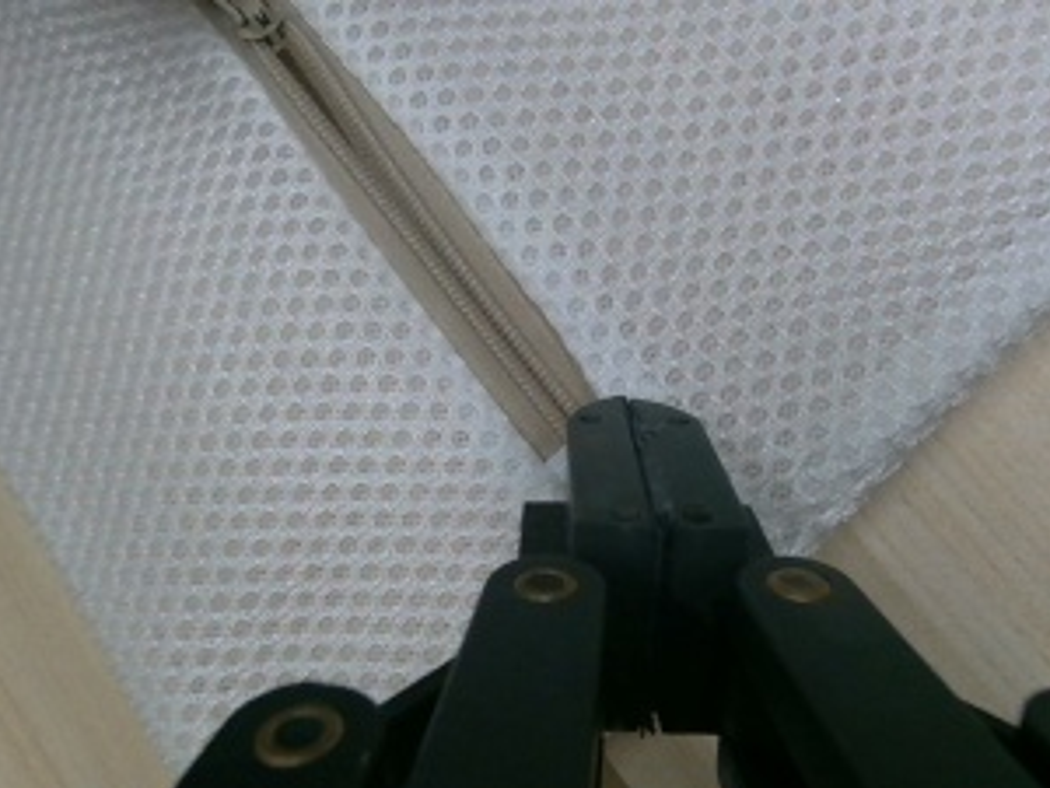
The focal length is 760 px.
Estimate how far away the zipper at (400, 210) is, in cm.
12.7
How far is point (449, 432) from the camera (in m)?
0.118
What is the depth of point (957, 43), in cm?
11.3
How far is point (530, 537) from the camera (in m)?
0.081
